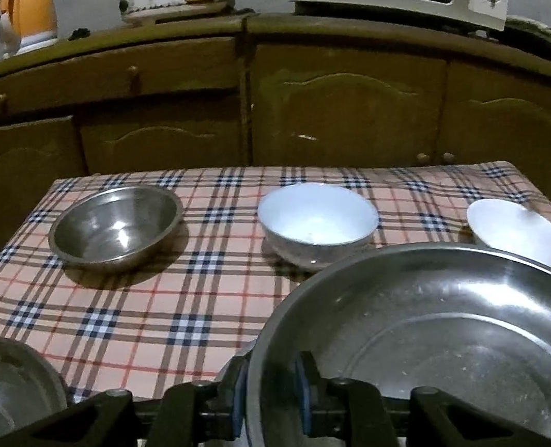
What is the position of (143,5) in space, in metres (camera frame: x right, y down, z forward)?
(-0.289, -0.504, 0.738)

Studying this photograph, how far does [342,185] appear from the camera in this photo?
0.587 metres

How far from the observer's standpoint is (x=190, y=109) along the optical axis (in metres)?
0.737

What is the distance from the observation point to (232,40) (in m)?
0.639

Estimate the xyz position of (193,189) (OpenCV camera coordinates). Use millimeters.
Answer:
(-125, -53, 580)

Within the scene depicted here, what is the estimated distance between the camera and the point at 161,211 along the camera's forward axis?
469mm

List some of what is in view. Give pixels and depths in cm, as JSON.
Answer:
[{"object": "checked table", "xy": [172, 318], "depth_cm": 36.9}, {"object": "orange kettle", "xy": [27, 13], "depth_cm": 70.0}, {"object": "steel bowl", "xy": [115, 227], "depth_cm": 47.7}, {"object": "white bowl", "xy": [317, 222], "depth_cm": 45.3}, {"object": "large steel plate", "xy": [457, 353], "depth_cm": 19.2}]

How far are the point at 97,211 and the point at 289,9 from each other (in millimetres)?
869

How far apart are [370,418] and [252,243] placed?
39.1cm

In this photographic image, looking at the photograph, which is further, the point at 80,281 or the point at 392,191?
the point at 392,191

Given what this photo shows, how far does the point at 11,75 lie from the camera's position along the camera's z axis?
0.675 metres

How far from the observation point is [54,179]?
818 millimetres

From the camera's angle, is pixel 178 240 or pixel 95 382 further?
pixel 178 240

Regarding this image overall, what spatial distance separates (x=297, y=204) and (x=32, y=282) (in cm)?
33.7

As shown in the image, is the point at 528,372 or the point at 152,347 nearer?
the point at 528,372

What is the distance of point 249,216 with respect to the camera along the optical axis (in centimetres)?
51.7

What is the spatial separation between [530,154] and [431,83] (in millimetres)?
283

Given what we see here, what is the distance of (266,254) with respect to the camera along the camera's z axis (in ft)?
1.478
